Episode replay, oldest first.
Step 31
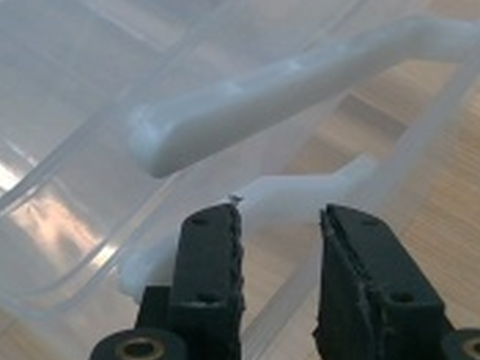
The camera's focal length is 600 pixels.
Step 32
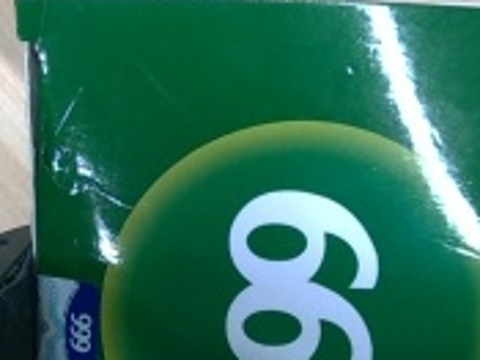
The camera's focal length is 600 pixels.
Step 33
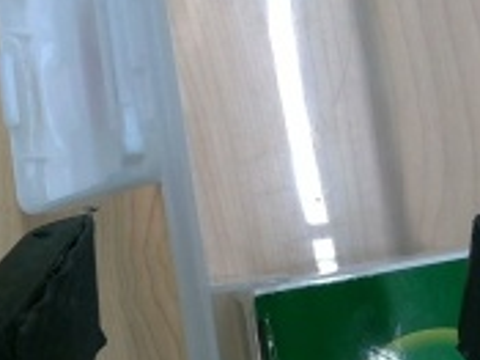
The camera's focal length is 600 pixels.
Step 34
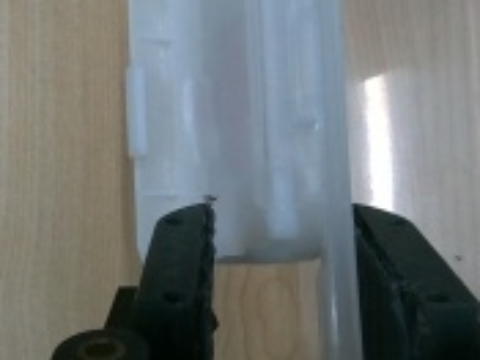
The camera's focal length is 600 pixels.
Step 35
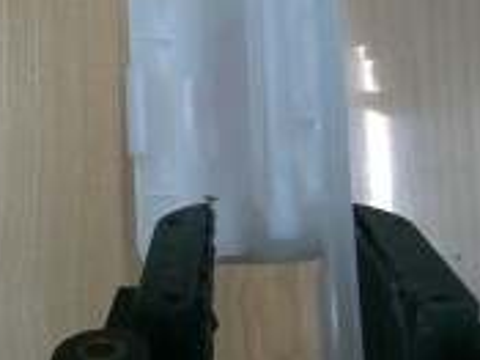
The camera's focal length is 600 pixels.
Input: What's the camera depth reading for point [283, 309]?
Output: 6.9 in
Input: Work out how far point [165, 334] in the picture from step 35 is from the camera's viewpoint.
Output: 2.9 in
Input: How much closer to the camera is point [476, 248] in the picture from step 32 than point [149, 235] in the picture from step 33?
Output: 5.2 in
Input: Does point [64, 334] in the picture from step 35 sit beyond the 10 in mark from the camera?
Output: No
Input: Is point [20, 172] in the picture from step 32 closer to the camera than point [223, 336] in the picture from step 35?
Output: No
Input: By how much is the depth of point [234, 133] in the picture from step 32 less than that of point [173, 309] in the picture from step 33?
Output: 5.1 in
